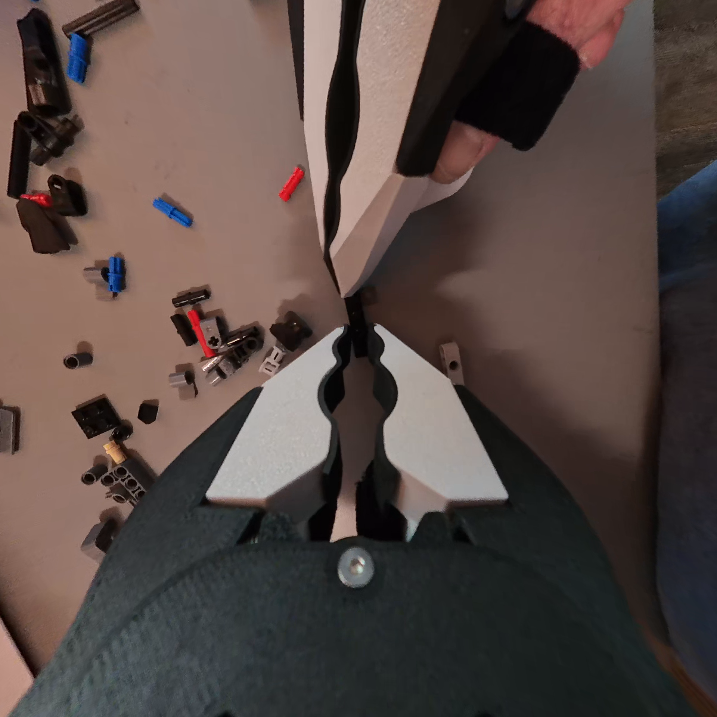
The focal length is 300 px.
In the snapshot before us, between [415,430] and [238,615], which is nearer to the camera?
[238,615]

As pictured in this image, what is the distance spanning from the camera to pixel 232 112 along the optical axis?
0.136 metres

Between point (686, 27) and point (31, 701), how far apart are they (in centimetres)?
189.6

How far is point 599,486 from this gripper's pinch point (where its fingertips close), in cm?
17.5

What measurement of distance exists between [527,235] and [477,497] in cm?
14.3

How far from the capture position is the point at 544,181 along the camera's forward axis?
0.492 ft

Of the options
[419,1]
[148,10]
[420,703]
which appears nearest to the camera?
[420,703]

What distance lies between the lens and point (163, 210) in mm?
136

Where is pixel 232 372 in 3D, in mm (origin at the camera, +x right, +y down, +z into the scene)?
(-62, 7, 150)

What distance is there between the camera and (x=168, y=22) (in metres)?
0.128

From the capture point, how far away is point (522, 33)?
7.0 centimetres

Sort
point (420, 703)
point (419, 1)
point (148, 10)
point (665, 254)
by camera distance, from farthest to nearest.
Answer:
point (665, 254)
point (148, 10)
point (419, 1)
point (420, 703)

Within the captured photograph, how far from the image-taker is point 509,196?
150 mm

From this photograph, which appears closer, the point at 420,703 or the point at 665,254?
the point at 420,703

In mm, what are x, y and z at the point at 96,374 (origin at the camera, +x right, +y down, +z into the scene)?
(-131, 8, 151)

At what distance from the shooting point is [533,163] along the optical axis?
148mm

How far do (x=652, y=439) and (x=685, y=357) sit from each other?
0.055 meters

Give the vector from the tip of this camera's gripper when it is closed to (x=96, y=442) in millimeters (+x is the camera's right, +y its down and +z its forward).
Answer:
(-136, 59, 5)

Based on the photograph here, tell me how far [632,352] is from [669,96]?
1565 mm

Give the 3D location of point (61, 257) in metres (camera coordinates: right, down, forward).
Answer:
(-0.139, -0.047, 0.140)

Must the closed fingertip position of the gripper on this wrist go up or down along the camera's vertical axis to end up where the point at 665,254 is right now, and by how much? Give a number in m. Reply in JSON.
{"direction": "up", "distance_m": 0.042}

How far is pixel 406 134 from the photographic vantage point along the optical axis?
0.078 m

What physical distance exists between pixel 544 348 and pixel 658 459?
0.098 metres

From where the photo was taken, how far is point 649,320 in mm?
166

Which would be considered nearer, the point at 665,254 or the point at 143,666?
the point at 143,666

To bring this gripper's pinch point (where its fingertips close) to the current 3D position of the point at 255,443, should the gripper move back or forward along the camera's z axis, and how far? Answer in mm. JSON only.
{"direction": "back", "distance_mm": 76}

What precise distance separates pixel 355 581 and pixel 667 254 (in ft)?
0.742
